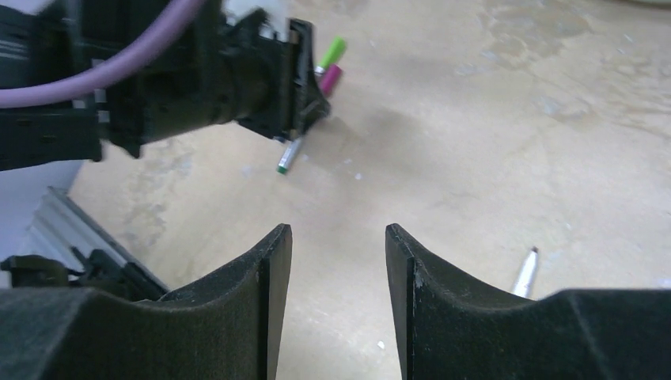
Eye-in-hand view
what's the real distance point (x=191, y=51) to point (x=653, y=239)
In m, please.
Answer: 0.341 m
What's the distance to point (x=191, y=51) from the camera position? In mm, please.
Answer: 188 mm
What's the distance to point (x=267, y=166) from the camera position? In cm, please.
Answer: 41.3 cm
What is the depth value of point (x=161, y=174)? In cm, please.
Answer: 48.9 cm
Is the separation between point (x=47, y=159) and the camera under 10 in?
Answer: yep
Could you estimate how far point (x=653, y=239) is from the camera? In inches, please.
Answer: 9.9 in
